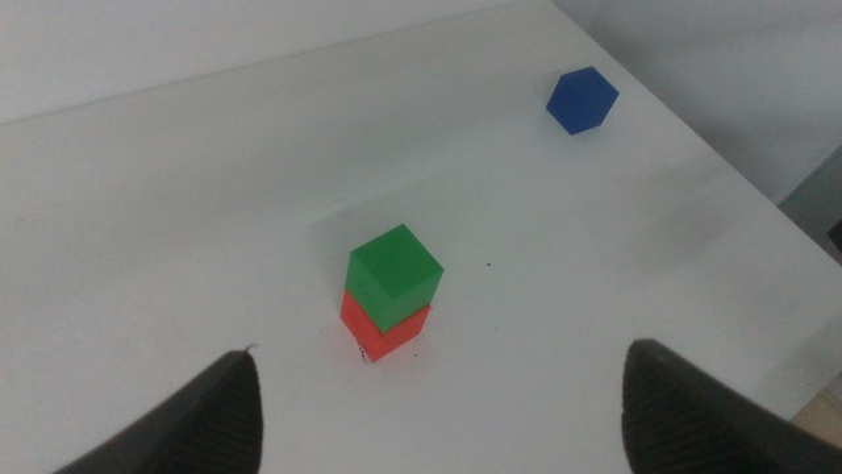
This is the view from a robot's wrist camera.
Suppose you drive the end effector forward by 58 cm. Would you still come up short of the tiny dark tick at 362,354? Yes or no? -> No.
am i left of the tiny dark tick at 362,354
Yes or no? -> No.
